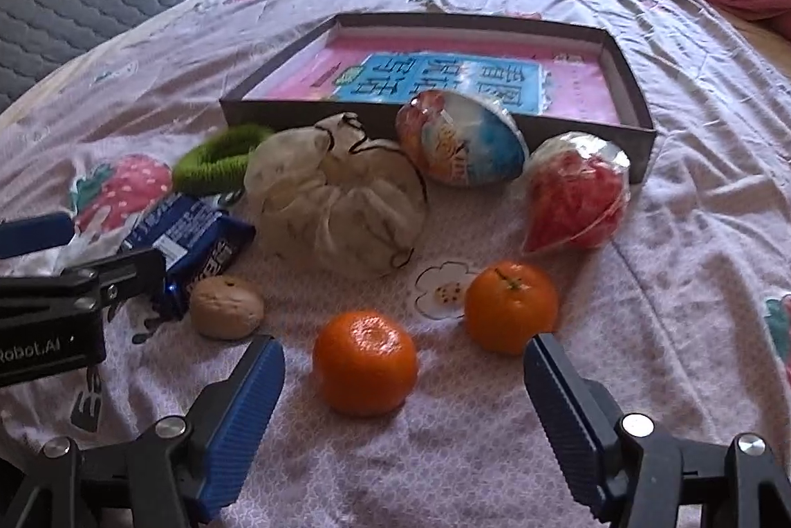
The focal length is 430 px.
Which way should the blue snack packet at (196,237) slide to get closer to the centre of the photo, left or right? right
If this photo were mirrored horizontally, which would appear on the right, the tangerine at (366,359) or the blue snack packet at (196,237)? the blue snack packet
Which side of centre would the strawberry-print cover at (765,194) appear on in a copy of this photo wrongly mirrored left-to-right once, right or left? left
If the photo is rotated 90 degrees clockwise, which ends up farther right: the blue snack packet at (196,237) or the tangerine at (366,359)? the blue snack packet
